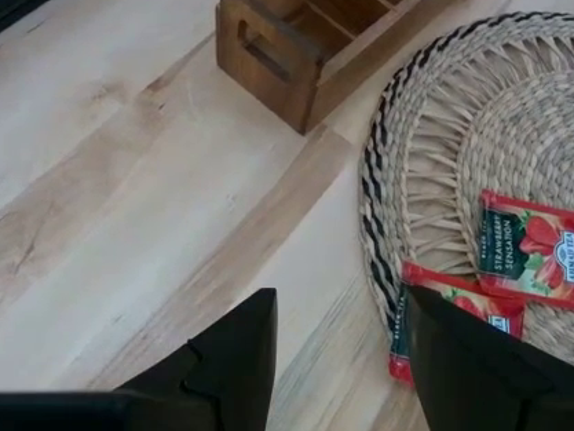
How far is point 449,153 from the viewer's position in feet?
0.959

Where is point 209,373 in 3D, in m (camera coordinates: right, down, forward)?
(-0.011, 0.023, 0.064)

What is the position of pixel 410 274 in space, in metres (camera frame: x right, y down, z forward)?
(0.071, 0.034, 0.251)

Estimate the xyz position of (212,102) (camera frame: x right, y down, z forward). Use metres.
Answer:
(-0.047, -0.072, 0.288)

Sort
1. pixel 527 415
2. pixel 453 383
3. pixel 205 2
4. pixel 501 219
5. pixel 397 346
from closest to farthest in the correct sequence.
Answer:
1. pixel 527 415
2. pixel 453 383
3. pixel 397 346
4. pixel 501 219
5. pixel 205 2

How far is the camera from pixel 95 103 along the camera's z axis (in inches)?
10.91

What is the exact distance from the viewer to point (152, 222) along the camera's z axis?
25.1 centimetres

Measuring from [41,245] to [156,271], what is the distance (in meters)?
0.061

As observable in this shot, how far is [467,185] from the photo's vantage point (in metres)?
0.283

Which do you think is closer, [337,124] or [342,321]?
[342,321]

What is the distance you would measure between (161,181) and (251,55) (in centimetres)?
9.0

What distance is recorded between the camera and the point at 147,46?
11.79 inches

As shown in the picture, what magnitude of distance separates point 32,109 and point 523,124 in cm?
31.9

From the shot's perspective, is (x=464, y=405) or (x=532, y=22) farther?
(x=532, y=22)

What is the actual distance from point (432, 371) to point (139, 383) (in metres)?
0.054

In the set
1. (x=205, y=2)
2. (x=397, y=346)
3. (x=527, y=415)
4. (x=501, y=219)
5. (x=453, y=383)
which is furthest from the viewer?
(x=205, y=2)

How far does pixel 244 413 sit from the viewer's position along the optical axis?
0.232 feet

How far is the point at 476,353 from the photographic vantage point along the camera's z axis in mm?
69

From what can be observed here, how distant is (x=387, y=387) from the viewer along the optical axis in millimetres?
231

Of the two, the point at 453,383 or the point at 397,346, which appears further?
the point at 397,346

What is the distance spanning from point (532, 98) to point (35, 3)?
1.135 feet

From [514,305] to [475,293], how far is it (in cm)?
2.4

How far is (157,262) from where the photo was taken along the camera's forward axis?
24.3 centimetres
